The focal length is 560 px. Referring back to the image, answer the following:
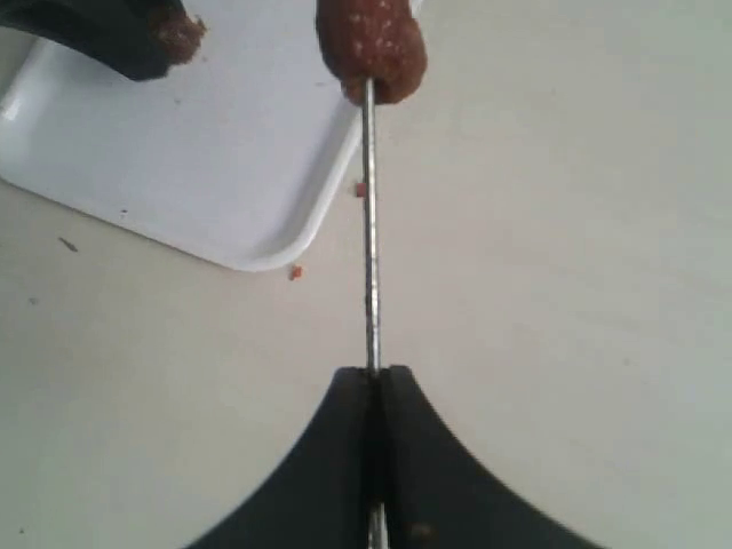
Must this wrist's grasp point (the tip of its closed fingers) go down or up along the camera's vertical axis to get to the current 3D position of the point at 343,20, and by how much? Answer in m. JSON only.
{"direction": "up", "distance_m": 0.077}

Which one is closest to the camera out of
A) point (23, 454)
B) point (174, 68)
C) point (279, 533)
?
point (279, 533)

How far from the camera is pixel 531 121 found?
10.69 inches

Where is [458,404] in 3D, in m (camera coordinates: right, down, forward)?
(0.040, 0.065, 0.243)

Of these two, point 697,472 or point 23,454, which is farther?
point 23,454

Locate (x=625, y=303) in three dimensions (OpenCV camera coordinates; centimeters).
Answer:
(11.2, 2.2, 24.4)

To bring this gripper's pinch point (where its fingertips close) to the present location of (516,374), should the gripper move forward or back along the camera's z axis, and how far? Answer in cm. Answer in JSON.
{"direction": "forward", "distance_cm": 12.3}

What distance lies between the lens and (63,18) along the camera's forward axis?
9.33 inches

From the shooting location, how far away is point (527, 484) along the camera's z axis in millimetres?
232

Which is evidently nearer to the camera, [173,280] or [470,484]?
[470,484]

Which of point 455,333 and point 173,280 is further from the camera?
point 173,280

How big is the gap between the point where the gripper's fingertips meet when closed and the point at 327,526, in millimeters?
56

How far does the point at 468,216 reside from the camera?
0.264 meters

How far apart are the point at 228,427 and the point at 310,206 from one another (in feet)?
0.353

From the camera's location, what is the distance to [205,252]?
27.0 centimetres

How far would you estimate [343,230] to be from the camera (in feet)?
0.888

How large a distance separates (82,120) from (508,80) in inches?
8.85

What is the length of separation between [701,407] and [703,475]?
0.085ft

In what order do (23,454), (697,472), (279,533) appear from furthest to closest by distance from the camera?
(23,454) → (697,472) → (279,533)

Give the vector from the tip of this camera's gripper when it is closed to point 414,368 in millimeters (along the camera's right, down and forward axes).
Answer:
(21, 18, 129)

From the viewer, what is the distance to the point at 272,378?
0.257 m

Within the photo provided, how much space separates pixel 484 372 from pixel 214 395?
12.2 cm

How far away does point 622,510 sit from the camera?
225 mm

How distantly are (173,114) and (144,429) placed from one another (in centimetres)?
15.9

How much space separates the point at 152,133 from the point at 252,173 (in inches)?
2.41

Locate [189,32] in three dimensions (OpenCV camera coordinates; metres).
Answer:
(-0.089, -0.113, 0.291)

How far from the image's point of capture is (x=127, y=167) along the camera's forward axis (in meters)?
0.295
